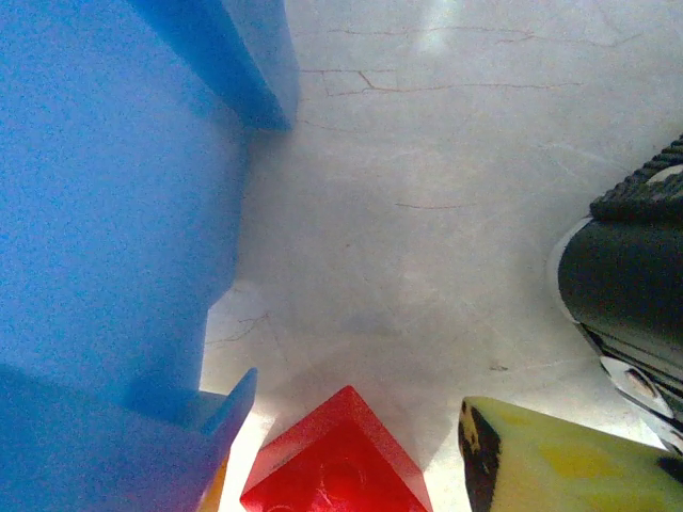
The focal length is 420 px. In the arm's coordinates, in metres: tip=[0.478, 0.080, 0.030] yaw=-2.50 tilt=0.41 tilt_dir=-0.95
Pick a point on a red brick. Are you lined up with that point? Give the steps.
Red brick: at (336, 464)
Going straight down, the gripper lands at: (343, 415)
Error right in the image ~ -0.002 m
Error up in the image ~ -0.009 m
Image right, in the arm's axes = (cos(yaw), sin(yaw)) = (cos(-2.50), sin(-2.50)) = (-0.801, -0.598)
Image up, in the arm's axes = (-sin(yaw), cos(yaw)) = (0.598, -0.801)
Move = error right * image right + error up * image up = -0.002 * (-0.801, -0.598) + (-0.009) * (0.598, -0.801) = (-0.004, 0.008) m
Target = tip + move = (0.478, 0.080) + (-0.004, 0.008) = (0.474, 0.088) m
Distance to move = sqrt((-0.004)**2 + 0.008**2) = 0.009 m
Lined up (within 0.02 m)? 0.009 < 0.02, so yes
